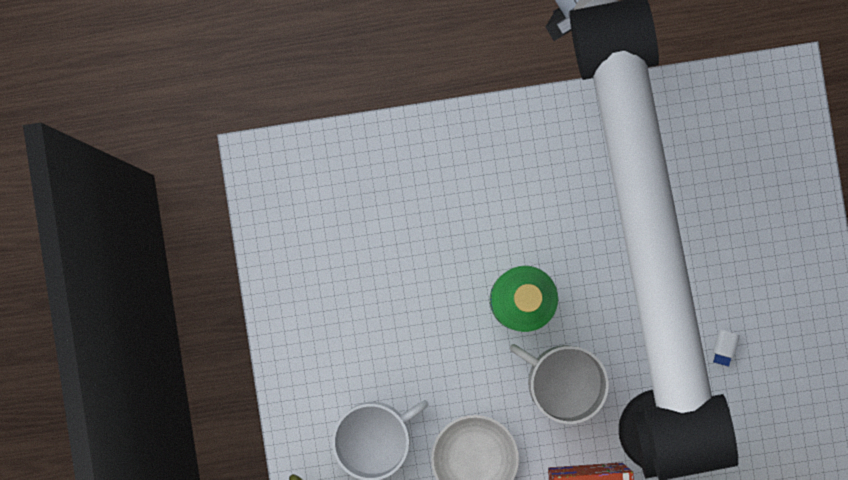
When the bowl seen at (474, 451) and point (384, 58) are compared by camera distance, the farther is point (384, 58).
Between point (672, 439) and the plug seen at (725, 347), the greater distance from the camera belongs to the plug seen at (725, 347).
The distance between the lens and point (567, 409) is 2.85 metres.
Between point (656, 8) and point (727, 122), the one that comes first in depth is point (727, 122).
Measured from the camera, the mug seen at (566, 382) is 2.85 metres away.
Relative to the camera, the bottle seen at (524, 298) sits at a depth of 2.56 metres.
